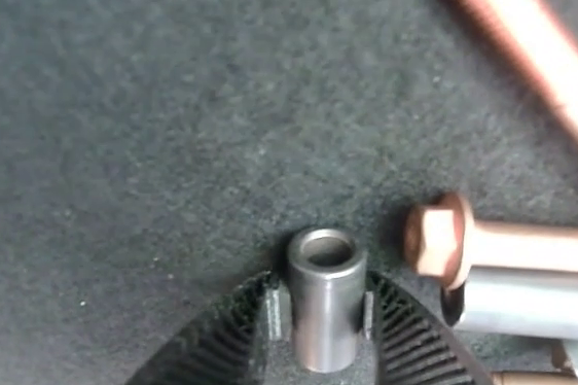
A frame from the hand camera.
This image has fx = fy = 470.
the upright sleeve seen at (324, 309) real width ... 21mm
sensor-to-upright sleeve seen at (324, 309) distance ... 112mm
the upright sleeve seen at (324, 309) overall length ... 39mm
